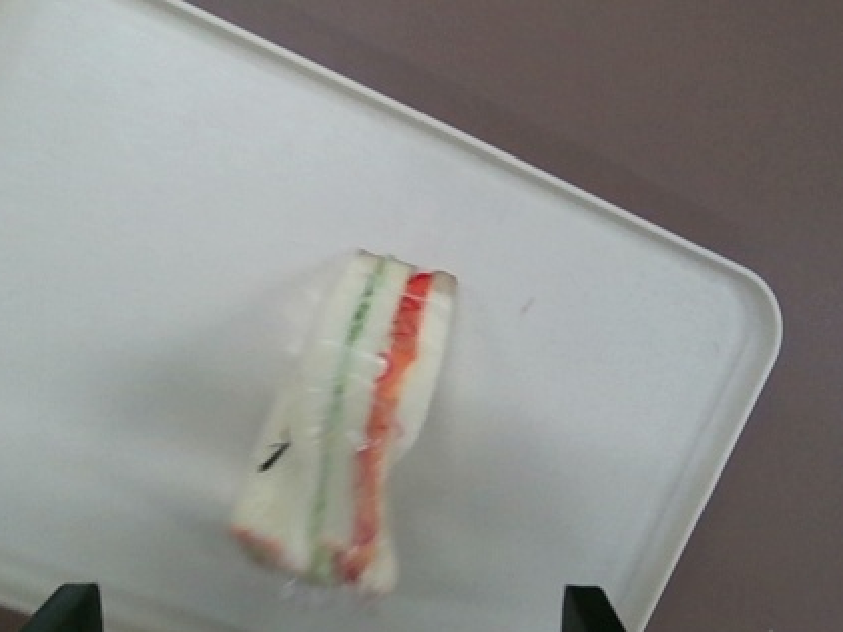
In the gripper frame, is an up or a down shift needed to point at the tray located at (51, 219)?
You'd move up.
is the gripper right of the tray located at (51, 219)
yes
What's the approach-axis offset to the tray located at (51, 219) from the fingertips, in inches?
About 7.0 inches, forward only.
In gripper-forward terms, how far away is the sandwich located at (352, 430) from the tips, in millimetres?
I'd say 188 millimetres.
